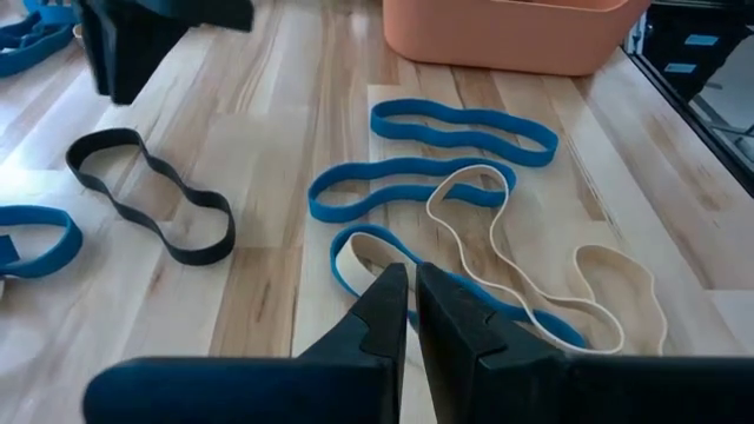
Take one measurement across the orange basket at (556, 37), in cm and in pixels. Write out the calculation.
Real size: about 22.7 cm
Edges: (385, 37), (622, 37)
Apparent size = 622 - 385 = 237 px
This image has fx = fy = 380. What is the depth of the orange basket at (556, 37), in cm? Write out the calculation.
Distance from the camera = focal length * real size / apparent size = 380 * 22.7 / 237 = 36.4 cm
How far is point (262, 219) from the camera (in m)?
0.258
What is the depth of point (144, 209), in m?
0.256
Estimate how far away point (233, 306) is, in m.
0.217
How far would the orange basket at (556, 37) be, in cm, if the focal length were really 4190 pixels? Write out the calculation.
Distance from the camera = focal length * real size / apparent size = 4190 * 22.7 / 237 = 401.3 cm
